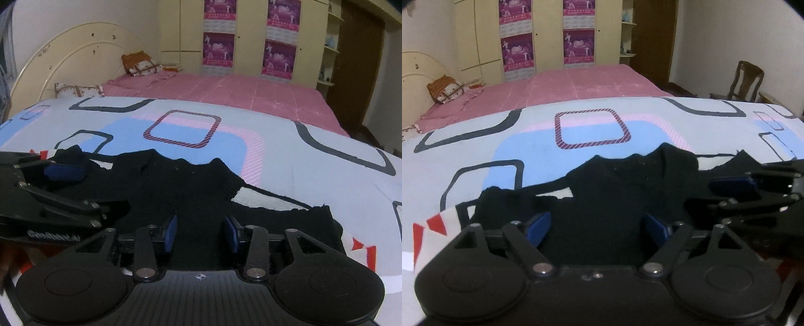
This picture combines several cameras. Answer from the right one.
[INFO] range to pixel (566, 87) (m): 1.127
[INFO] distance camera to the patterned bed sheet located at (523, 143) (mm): 248
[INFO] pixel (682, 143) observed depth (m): 0.257
